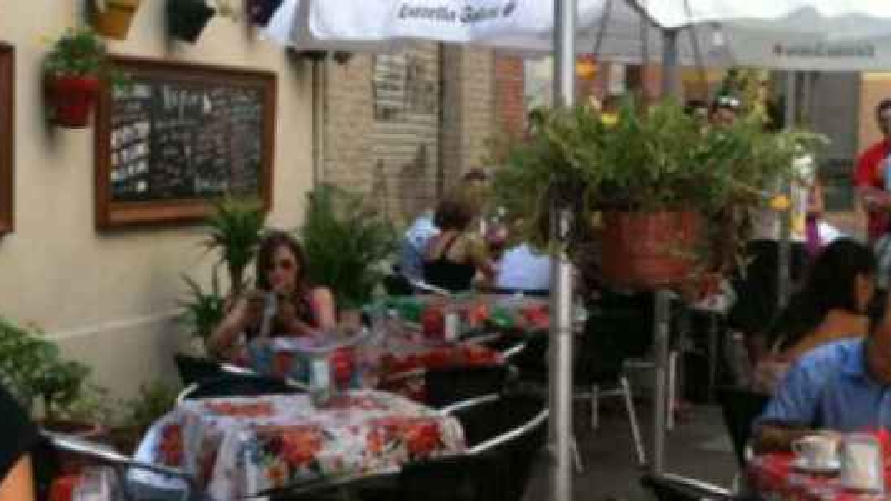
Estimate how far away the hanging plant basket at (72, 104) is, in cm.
953.9
